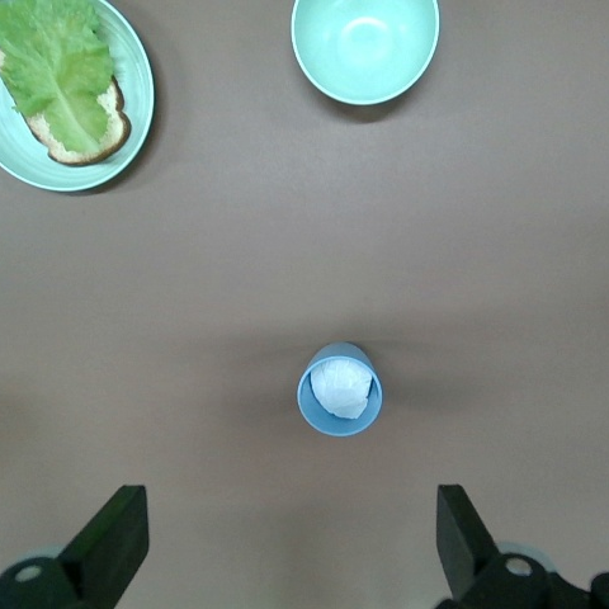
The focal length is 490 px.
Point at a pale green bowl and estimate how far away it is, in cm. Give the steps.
Location: (362, 50)
Edges: (294, 52), (433, 52)
Span in pixels = 433 − 294 = 139 px
Actual span ≈ 12.8 cm
Distance = focal length × actual span / span in pixels = 490 × 12.8 / 139 = 45.1 cm
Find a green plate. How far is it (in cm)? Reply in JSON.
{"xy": [0, 130], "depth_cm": 50.8}
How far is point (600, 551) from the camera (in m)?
0.587
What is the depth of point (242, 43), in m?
0.493
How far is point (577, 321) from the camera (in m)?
0.535
